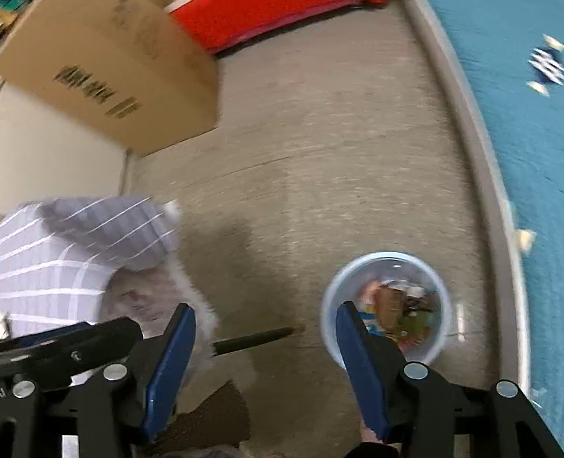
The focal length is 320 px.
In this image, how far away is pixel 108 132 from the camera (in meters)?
1.18

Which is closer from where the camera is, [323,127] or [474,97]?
[474,97]

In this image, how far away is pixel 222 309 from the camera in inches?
40.50

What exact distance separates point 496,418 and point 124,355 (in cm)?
14.4

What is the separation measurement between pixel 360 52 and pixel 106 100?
950mm

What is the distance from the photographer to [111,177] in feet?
4.13

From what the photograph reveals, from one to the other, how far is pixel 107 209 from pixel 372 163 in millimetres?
744

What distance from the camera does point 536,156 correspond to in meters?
0.37

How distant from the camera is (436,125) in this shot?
88.3cm

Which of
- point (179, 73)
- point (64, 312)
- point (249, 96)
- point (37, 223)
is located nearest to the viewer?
point (64, 312)

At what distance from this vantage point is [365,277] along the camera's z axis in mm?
705

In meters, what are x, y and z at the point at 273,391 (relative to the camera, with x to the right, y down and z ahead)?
(-0.021, 0.488, 0.887)

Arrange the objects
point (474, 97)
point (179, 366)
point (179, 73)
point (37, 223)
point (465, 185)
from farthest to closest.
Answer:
point (179, 73), point (465, 185), point (474, 97), point (37, 223), point (179, 366)

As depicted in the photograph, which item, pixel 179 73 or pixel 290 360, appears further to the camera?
pixel 179 73

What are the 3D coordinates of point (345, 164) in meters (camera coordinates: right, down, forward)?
(0.198, -0.199, 0.981)

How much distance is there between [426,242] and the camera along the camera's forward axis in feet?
2.71

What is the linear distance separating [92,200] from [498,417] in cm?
57.1

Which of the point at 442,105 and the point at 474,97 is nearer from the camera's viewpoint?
the point at 474,97

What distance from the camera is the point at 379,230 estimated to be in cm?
88.8

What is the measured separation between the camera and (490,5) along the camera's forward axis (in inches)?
17.58

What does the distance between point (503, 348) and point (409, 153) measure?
24.69 inches

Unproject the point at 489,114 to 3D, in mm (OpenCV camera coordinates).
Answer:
(341, -185, 428)

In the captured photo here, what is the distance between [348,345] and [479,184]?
579 millimetres
